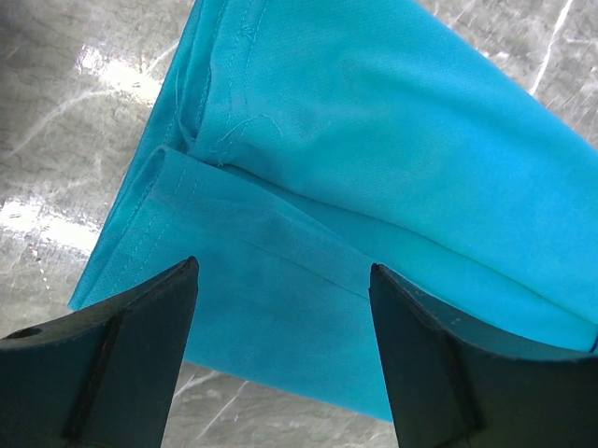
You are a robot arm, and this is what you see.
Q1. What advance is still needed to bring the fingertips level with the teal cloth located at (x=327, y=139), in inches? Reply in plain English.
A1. 3 inches.

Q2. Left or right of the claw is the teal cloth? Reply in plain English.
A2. The answer is right.

